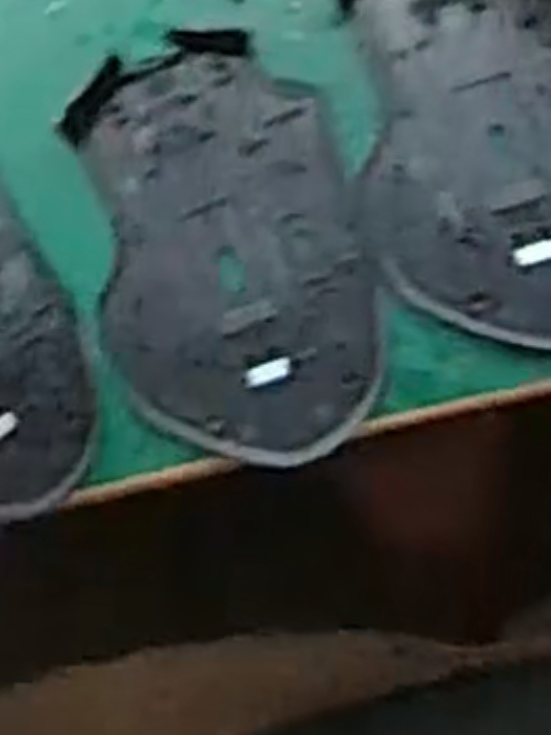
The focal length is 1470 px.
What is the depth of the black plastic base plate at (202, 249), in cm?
39.7
